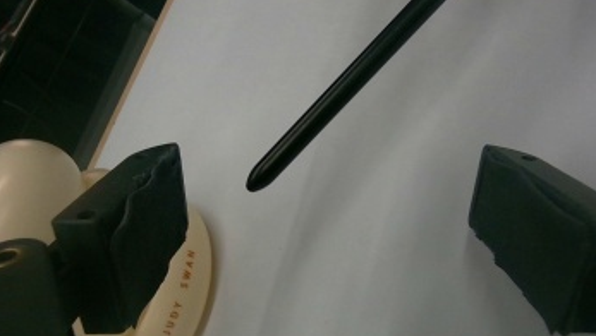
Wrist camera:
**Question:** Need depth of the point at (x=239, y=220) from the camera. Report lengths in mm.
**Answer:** 190 mm

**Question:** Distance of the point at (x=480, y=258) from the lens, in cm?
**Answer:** 10.7 cm

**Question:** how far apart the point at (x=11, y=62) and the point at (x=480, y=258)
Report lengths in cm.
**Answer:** 118.4 cm

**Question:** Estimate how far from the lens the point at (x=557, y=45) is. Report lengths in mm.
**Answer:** 119 mm

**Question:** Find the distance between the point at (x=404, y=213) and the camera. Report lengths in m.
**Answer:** 0.130 m

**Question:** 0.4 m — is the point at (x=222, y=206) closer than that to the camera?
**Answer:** Yes

